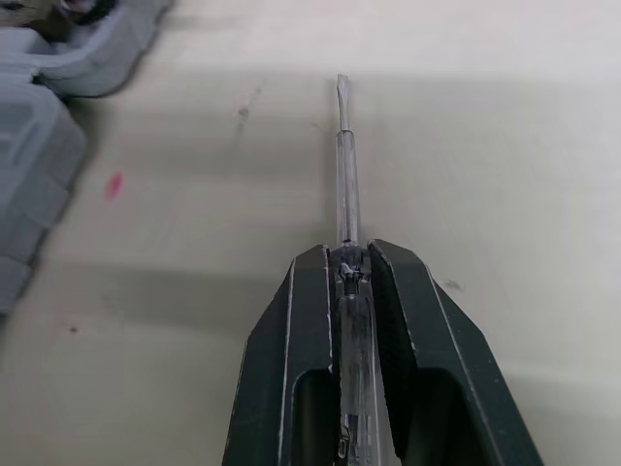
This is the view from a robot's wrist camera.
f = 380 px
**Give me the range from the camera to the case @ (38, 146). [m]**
0.11 m

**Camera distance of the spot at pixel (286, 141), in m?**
0.13 m

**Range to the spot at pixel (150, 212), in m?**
0.12 m

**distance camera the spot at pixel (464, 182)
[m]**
0.12 m

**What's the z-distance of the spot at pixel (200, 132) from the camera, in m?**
0.13 m

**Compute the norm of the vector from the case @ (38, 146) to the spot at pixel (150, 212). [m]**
0.04 m

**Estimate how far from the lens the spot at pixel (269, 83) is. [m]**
0.14 m

